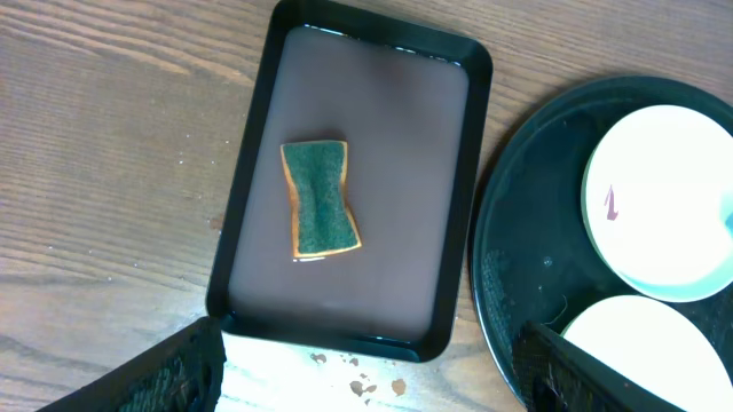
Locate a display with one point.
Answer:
I don't see any display in this image.
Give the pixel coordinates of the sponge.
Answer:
322,199
